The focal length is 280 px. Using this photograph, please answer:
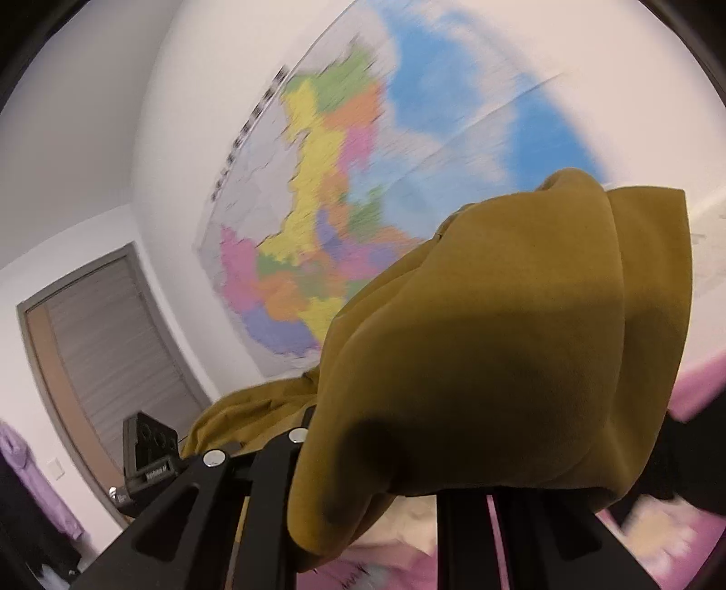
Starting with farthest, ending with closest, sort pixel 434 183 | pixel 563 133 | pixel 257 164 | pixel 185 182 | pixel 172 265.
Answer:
pixel 172 265 > pixel 185 182 > pixel 257 164 > pixel 434 183 > pixel 563 133

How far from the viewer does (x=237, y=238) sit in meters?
0.601

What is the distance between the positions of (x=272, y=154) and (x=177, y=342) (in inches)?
49.84

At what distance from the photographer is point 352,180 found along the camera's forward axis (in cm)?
38.1

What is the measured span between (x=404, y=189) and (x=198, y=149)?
601 mm

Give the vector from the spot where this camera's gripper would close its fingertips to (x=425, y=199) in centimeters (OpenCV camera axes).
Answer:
(7.9, -18.3, 20.8)

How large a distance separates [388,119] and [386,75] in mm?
70

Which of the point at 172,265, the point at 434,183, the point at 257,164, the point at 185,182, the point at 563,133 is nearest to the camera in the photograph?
the point at 563,133

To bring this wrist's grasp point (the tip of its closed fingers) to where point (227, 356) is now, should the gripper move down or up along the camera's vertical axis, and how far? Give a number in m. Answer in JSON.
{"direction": "down", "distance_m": 0.136}

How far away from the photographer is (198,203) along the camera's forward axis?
0.642 m

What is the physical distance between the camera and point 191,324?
42.68 inches

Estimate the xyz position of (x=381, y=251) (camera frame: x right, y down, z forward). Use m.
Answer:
(0.026, -0.089, 0.410)

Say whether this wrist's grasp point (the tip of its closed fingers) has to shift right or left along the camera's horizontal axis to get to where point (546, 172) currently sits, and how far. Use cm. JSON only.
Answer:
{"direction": "right", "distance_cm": 20.8}

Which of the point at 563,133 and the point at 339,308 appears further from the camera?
the point at 339,308

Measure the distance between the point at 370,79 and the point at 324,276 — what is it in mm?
343

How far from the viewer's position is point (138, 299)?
118.1cm

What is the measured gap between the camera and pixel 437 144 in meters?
0.294

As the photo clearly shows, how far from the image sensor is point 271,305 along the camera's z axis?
0.636 metres

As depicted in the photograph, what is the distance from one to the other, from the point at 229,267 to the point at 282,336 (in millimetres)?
237

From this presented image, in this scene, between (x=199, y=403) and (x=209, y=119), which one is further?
(x=199, y=403)

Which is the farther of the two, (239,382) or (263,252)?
(239,382)

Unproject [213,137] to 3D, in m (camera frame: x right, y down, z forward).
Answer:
(-0.362, -0.417, 0.500)

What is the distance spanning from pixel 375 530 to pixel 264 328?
549 mm

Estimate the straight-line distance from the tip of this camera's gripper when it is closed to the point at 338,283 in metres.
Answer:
0.370

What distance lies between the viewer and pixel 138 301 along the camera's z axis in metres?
1.179

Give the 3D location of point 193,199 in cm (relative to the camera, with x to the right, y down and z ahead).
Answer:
(-50.0, -32.6, 65.6)

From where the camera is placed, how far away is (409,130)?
301mm
